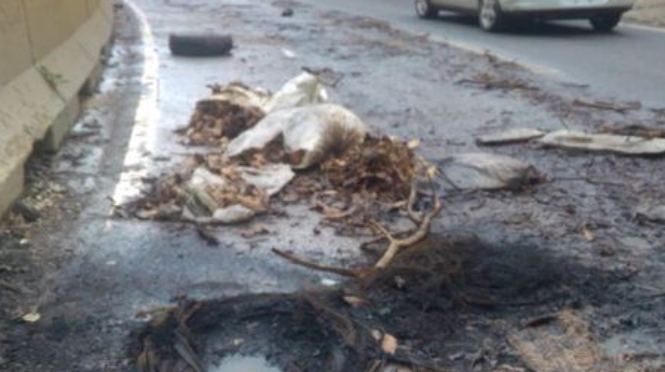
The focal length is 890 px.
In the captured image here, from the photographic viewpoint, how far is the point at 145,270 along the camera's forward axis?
438cm

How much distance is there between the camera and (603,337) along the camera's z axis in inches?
142

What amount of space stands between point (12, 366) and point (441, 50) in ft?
30.8

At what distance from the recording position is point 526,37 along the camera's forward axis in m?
13.3

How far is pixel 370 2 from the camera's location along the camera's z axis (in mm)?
20896

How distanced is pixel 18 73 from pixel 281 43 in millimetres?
7045

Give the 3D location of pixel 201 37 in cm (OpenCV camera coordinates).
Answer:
(-169, -193, 1170)

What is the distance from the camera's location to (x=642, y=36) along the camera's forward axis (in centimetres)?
1353

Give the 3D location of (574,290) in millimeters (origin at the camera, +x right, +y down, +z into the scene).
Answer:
(1125, 485, 4091)

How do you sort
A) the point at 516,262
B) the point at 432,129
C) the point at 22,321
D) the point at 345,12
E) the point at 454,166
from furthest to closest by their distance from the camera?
the point at 345,12 → the point at 432,129 → the point at 454,166 → the point at 516,262 → the point at 22,321

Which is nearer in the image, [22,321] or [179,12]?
[22,321]

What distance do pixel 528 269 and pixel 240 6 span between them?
1540 centimetres

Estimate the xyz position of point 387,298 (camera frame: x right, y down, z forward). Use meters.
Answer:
(0.25, 0.51, 3.99)

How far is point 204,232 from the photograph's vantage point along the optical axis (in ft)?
16.2

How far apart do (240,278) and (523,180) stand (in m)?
2.33

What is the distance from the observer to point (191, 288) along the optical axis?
4152 mm

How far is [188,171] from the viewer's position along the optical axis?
6.04 m

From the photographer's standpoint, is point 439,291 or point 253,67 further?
point 253,67

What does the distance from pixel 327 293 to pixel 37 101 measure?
329cm

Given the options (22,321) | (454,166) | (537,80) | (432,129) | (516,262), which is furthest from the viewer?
(537,80)

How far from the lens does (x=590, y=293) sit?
13.3 ft

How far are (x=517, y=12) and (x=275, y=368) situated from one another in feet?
35.6

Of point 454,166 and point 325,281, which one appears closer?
point 325,281
